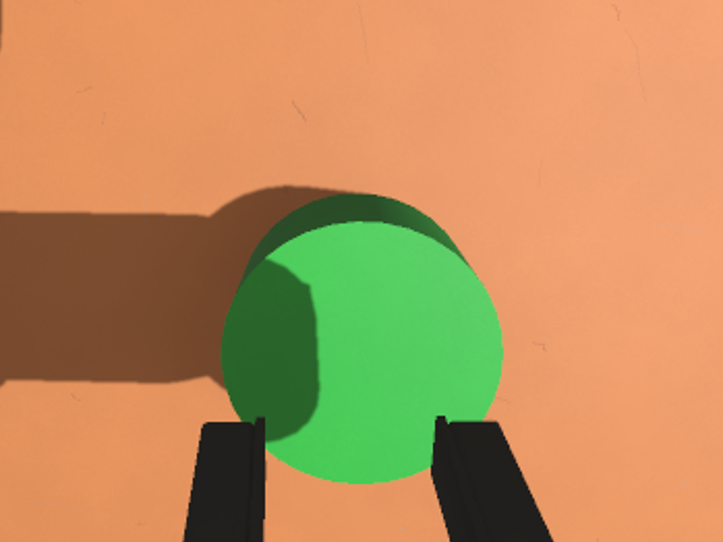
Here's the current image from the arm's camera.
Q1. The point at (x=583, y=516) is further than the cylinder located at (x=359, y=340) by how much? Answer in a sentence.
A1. The depth offset of the point at (x=583, y=516) relative to the cylinder located at (x=359, y=340) is 5.6 centimeters.

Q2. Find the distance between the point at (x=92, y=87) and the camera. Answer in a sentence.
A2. The camera is separated from the point at (x=92, y=87) by 18.6 centimeters.

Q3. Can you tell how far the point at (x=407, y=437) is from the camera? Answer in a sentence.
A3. In camera coordinates, the point at (x=407, y=437) has a depth of 17.5 centimeters.

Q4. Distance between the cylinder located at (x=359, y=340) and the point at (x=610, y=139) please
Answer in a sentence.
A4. The real-world distance between the cylinder located at (x=359, y=340) and the point at (x=610, y=139) is approximately 8.3 centimeters.

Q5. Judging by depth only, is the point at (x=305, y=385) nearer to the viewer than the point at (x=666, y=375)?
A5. Yes

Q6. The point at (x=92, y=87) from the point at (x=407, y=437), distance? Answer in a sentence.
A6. Taking depth into account, the point at (x=92, y=87) and the point at (x=407, y=437) are 11.6 centimeters apart.

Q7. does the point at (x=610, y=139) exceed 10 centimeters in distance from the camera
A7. Yes

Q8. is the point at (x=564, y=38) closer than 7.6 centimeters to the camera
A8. No

